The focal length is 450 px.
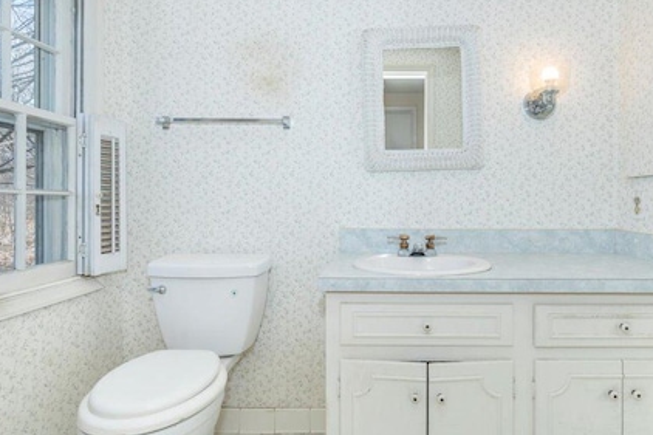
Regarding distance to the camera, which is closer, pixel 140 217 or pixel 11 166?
pixel 11 166

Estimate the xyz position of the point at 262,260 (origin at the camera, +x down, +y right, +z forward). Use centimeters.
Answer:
(18, -26, 197)

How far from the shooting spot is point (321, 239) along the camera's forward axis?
209 centimetres

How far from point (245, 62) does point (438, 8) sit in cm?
91

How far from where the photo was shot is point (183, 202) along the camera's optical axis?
7.08 feet

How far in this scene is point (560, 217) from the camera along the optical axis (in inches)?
75.8

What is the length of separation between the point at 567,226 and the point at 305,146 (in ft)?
4.05

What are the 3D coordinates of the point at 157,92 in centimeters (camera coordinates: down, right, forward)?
(-57, -76, 216)

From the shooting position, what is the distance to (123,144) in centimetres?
205

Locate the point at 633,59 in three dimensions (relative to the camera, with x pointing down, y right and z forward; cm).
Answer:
(-67, 130, 174)

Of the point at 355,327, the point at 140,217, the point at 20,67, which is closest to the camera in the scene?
the point at 355,327

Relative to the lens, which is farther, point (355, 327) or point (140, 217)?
point (140, 217)

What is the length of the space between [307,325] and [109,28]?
5.20ft

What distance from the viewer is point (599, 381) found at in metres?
1.37

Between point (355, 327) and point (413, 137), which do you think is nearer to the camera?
point (355, 327)

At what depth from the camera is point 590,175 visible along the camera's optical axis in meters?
1.90

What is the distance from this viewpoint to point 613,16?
1851 millimetres

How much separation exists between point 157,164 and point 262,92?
0.58 m

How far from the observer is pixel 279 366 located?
2.16 metres

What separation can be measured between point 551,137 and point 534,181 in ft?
0.71

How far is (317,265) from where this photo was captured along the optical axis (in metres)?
2.09

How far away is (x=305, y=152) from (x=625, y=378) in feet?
4.93

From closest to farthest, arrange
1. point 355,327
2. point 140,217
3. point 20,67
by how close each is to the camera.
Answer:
point 355,327, point 20,67, point 140,217
